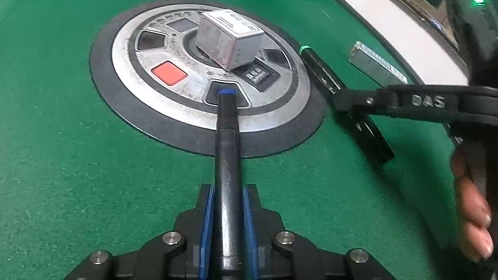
A grasp on the small grey box requires a jaw opening of about six centimetres.
The distance of the small grey box at (229, 44) from the blue cap at (228, 110) is about six centimetres.
The camera's distance to the small grey box comes out to eighteen centimetres.
